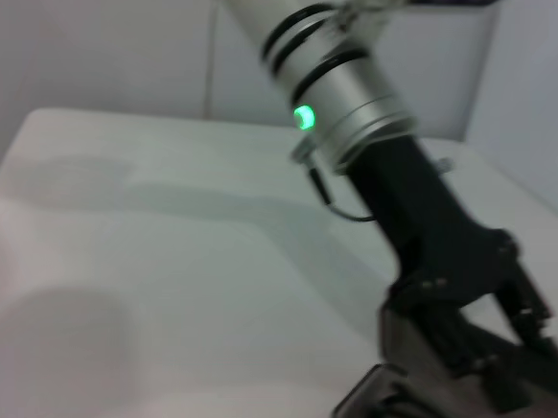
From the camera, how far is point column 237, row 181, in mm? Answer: 610 millimetres
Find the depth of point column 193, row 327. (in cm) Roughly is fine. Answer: 40 centimetres
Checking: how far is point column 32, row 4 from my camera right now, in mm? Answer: 666 millimetres
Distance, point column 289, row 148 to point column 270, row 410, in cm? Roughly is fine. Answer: 42 centimetres
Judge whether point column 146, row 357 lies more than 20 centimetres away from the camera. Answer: yes
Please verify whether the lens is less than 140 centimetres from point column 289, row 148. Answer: yes
